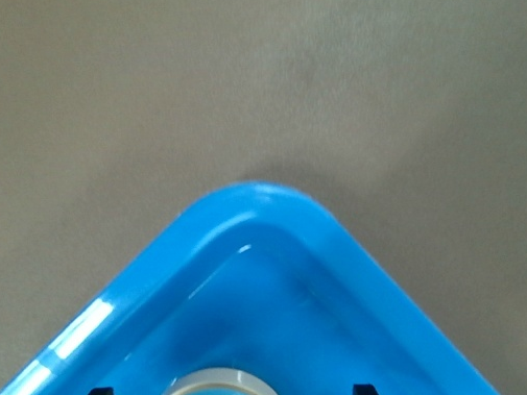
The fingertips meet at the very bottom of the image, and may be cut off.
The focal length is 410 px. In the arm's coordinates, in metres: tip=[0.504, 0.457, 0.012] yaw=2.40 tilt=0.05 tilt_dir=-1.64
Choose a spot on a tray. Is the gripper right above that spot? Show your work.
Tray: pixel (256, 286)
Going straight down, the gripper lands at: (233, 393)
Error right in the picture ≈ 0.009 m
Error up in the picture ≈ 0.042 m
Picture right, in the arm's axes = (cos(yaw), sin(yaw)) = (cos(2.40), sin(2.40)) = (-0.737, 0.675)
Picture up, in the arm's axes = (-sin(yaw), cos(yaw)) = (-0.675, -0.737)
Move = error right · picture right + error up · picture up = 0.009 · (-0.737, 0.675) + 0.042 · (-0.675, -0.737) = (-0.035, -0.025) m
Target = tip + move = (0.504, 0.457) + (-0.035, -0.025) = (0.469, 0.432) m
Distance to move = √((-0.035)² + (-0.025)²) = 0.043 m
Lined up (within 0.02 m)? 0.043 ≥ 0.02, so no
